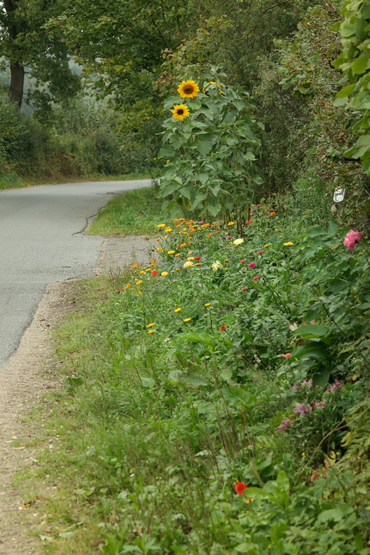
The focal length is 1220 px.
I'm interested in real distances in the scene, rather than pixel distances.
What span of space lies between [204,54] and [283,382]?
1471cm

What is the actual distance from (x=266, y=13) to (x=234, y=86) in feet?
9.95

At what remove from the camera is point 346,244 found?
20.7 ft

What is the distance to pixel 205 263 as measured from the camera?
11.6 metres

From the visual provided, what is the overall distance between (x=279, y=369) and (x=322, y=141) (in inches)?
125

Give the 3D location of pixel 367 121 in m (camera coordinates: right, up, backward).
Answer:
(0.77, 0.66, -5.16)

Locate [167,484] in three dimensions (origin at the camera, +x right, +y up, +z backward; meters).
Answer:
(-0.08, -0.95, -5.60)

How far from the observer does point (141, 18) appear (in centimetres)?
2819

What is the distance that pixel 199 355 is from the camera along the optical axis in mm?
8172

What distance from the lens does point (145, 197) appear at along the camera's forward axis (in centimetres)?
3522

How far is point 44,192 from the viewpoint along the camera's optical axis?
4731cm

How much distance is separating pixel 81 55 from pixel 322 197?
21.2 m

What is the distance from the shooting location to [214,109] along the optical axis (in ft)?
49.3

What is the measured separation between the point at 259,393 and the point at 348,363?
26.8 inches

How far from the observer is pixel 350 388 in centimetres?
594

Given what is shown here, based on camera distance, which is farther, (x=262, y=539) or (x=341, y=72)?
(x=341, y=72)

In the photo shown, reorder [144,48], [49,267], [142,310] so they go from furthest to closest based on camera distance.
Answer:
[144,48], [49,267], [142,310]

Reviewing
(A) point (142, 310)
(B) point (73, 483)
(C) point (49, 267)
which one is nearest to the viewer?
(B) point (73, 483)

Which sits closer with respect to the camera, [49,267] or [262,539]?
[262,539]

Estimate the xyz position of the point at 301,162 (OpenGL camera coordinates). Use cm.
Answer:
(156, 153, -1636)

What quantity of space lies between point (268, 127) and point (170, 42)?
485 inches

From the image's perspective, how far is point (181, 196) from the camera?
15.0 metres

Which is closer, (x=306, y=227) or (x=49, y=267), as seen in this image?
(x=306, y=227)
